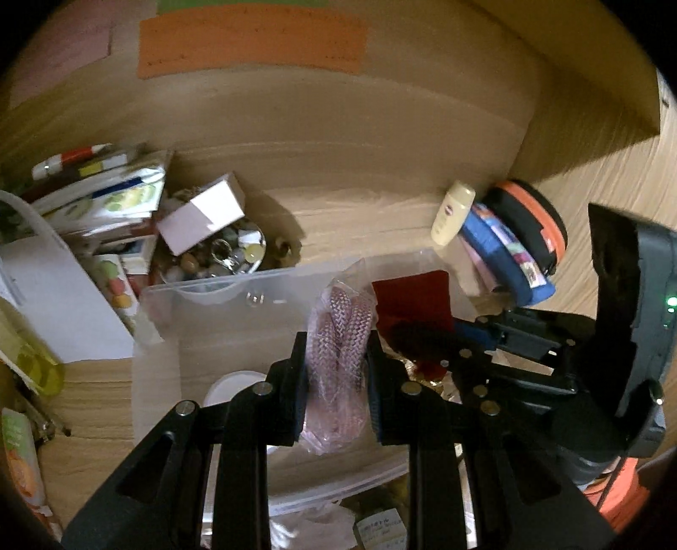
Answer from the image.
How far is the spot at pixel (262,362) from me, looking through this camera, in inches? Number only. 8.4
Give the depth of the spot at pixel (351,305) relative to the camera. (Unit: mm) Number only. 117
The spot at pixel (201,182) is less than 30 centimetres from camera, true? Yep
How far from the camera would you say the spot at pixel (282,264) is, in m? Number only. 0.284
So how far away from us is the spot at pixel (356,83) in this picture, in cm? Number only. 20.6
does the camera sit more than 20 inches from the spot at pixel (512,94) Nope
